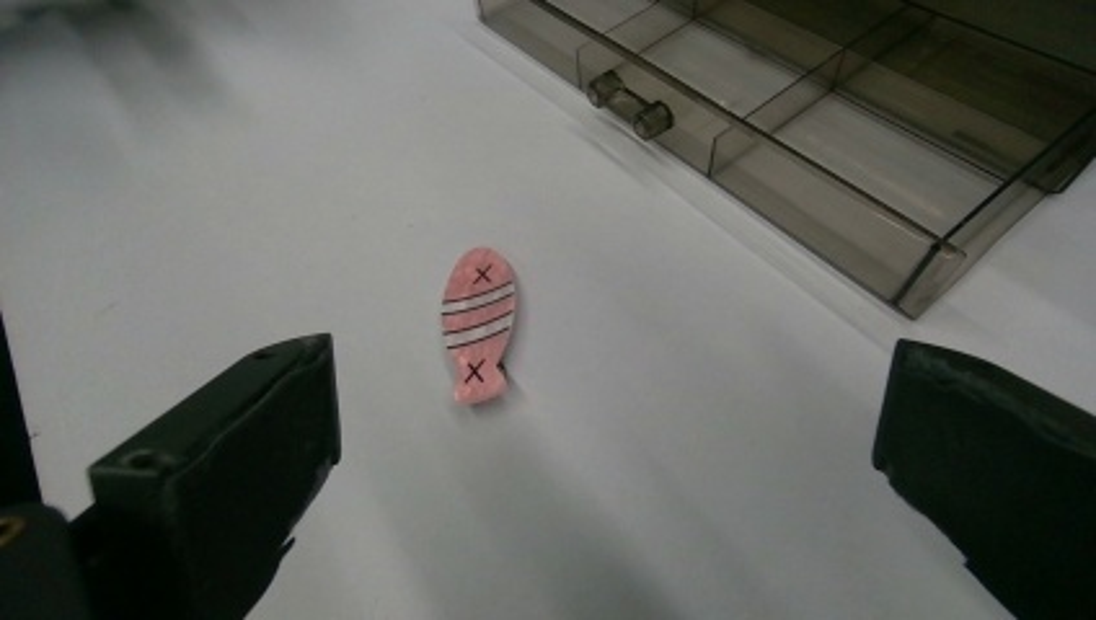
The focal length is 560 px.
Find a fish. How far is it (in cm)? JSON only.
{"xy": [482, 288], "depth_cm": 17.8}
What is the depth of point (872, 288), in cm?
16.2
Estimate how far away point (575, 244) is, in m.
0.186
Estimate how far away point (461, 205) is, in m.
0.202
